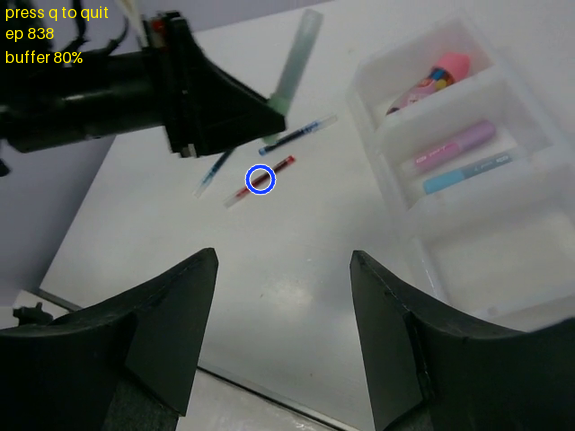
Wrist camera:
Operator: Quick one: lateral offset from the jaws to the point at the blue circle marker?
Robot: My estimate is 0.055 m left.
